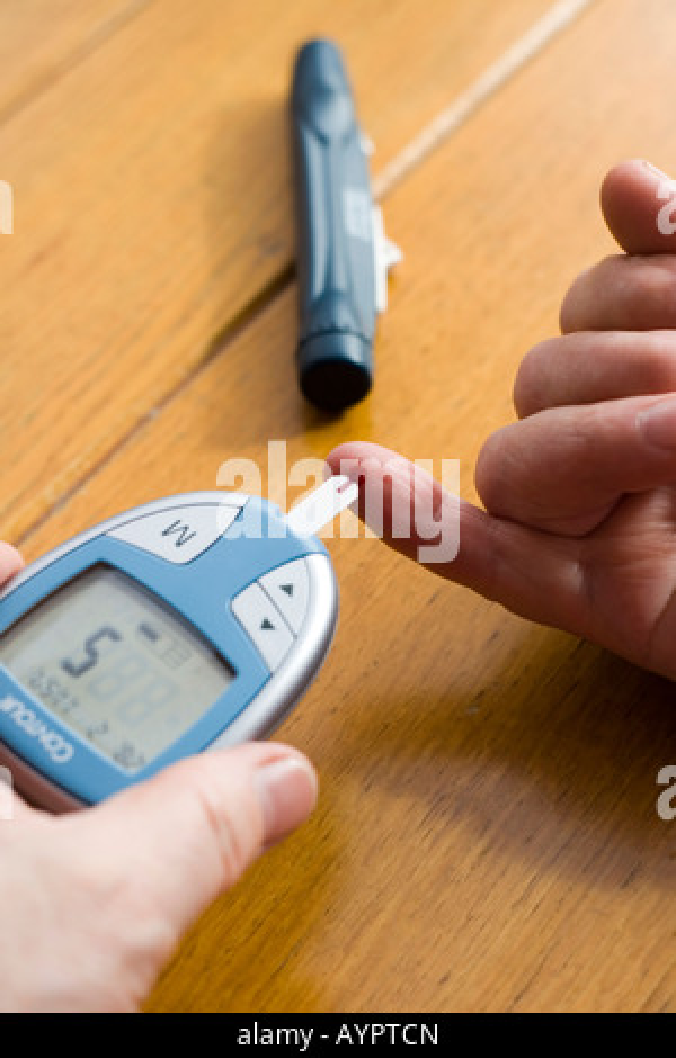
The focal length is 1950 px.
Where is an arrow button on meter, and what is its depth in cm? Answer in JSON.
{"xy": [262, 624], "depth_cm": 38.6}
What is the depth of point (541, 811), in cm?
39.3
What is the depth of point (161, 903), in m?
0.35
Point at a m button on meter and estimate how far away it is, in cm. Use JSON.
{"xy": [179, 532], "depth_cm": 40.1}
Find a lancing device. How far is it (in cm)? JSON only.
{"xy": [336, 235], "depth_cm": 47.9}
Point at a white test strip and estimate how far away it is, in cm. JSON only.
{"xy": [323, 505], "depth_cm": 41.4}
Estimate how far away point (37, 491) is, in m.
0.45
